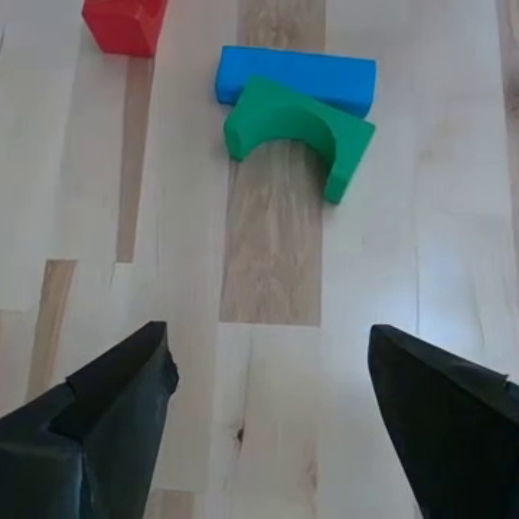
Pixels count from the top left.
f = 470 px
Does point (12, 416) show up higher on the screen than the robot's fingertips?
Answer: no
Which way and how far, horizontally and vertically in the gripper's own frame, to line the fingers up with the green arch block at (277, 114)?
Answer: 0.4 inches right, 1.7 inches up
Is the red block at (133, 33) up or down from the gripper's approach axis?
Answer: up
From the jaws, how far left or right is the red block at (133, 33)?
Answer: 2.4 inches left
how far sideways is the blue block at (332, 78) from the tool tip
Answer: 1.4 inches right
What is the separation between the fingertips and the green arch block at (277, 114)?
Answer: roughly 5.2 inches
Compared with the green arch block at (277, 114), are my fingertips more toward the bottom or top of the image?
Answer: bottom
